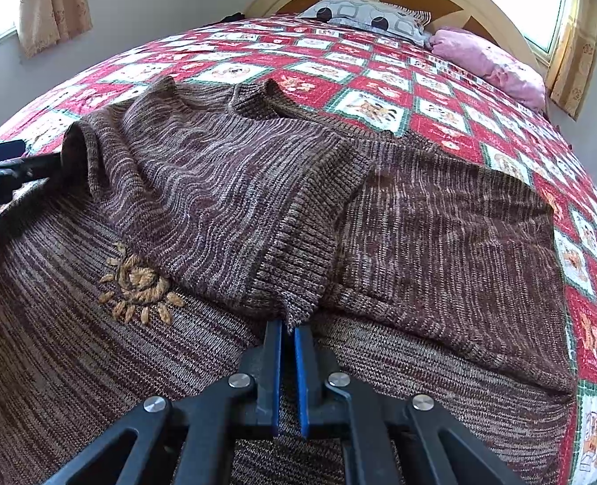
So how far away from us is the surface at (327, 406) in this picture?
6.6 cm.
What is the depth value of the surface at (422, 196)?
16.4 cm.
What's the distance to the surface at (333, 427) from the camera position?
6.0 cm.
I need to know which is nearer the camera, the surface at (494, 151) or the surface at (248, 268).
The surface at (248, 268).
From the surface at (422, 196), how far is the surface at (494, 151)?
21.2 cm.
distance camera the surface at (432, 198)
16.5 cm.
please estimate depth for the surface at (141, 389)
8.5 cm.
